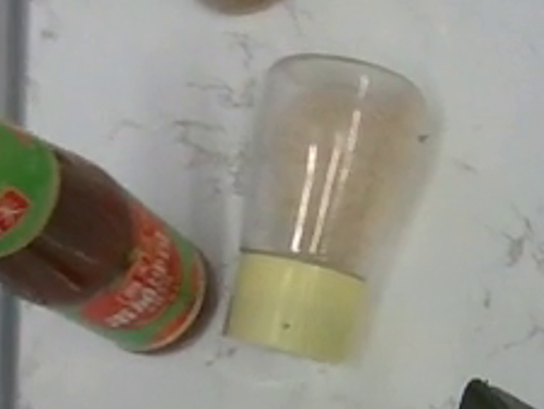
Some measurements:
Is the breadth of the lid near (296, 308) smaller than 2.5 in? Yep
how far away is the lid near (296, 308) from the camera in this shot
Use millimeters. 338 mm
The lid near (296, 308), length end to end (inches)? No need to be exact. 2 in
